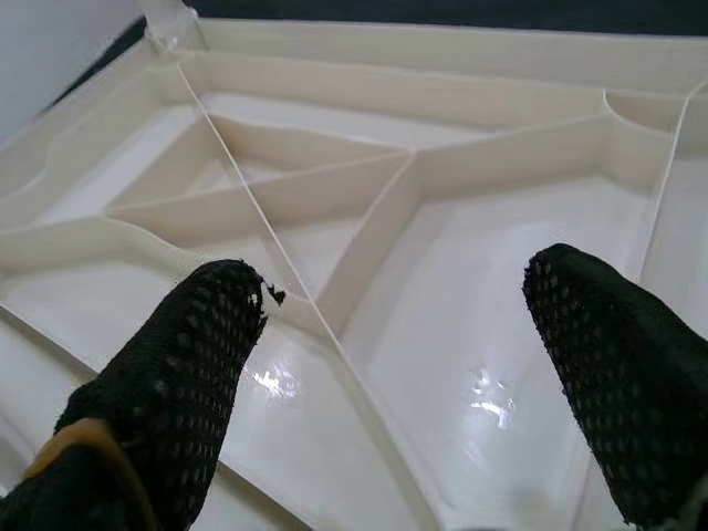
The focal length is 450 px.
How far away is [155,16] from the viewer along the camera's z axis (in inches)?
13.75

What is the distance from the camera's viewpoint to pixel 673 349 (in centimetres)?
6.0

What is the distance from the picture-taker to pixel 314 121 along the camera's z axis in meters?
0.273

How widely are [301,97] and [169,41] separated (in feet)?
0.477

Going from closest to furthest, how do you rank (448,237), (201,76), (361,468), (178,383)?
(178,383)
(361,468)
(448,237)
(201,76)

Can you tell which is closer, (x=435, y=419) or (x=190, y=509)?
(x=190, y=509)

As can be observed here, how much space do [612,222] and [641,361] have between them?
0.456ft

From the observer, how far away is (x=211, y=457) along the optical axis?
7.0 centimetres

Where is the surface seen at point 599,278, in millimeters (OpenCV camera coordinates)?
(42, 3, 76)

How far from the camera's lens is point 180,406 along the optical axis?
0.206ft

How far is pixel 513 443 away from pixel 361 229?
0.311 feet

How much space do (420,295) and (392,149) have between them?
7.3 cm

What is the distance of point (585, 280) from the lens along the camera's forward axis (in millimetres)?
78

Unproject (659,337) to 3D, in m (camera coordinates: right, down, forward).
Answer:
(0.043, 0.011, 0.062)

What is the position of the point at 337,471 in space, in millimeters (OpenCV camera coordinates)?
(-5, 68, 144)

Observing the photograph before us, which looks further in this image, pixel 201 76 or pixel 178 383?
pixel 201 76

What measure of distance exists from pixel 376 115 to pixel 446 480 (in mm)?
199

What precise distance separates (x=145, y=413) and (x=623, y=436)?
0.068 metres

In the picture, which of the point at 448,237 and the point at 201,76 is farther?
the point at 201,76

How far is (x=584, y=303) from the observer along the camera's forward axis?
0.077 meters

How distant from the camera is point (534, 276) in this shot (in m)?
0.094

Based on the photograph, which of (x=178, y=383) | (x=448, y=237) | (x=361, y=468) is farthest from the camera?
(x=448, y=237)

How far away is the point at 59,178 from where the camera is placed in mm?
300
